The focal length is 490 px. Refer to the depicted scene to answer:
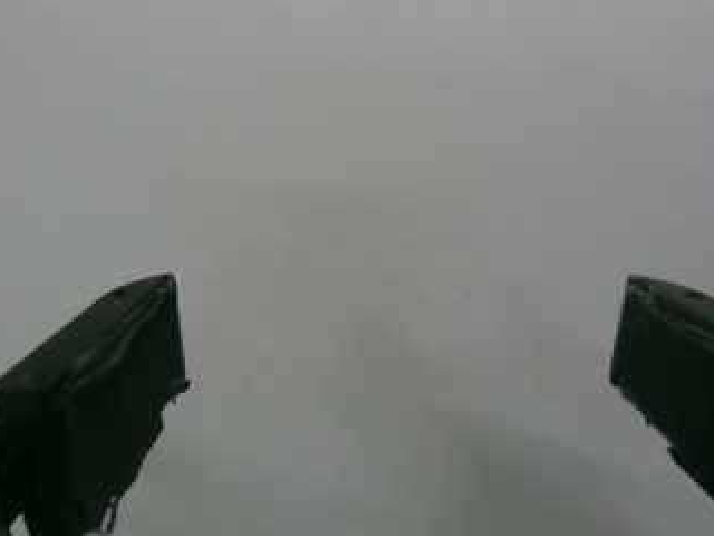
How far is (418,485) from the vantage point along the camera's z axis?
0.428 feet

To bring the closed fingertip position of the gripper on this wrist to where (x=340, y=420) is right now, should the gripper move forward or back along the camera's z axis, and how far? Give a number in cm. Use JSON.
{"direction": "forward", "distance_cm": 2.7}

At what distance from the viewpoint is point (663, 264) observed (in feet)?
0.533

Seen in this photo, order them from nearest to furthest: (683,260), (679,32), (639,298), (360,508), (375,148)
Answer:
(639,298), (360,508), (683,260), (375,148), (679,32)

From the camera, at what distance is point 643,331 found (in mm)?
85

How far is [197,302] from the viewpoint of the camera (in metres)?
0.160

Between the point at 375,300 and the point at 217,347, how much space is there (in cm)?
5.2

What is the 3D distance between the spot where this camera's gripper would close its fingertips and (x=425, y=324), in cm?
4.6

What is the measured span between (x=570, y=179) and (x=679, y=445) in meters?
0.123

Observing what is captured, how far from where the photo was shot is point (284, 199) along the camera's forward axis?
181mm

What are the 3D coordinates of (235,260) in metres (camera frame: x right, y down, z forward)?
(-0.042, -0.003, 0.168)

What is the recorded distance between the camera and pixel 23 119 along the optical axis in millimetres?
211

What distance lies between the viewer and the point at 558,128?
0.196 meters

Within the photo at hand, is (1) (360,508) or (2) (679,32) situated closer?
(1) (360,508)

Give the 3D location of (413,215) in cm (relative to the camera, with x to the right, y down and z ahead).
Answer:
(2.1, -1.9, 17.6)

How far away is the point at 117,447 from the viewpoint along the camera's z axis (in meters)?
0.069

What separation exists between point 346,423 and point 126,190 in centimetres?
12.3

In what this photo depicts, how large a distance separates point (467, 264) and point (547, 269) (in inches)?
1.06

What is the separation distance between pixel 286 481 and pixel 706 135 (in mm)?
202

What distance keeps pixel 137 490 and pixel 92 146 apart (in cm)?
14.0

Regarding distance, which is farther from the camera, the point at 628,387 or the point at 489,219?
the point at 489,219

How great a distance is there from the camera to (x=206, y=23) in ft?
0.797

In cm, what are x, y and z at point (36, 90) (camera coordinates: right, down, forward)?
(-14.9, -8.2, 22.2)

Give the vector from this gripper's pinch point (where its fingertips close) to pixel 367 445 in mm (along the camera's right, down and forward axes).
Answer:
(-5, 43, 24)

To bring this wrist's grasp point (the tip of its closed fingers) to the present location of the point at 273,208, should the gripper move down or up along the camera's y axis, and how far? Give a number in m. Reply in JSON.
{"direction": "up", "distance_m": 0.028}

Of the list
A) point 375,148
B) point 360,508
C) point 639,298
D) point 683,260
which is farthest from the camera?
point 375,148

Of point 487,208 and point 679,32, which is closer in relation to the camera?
point 487,208
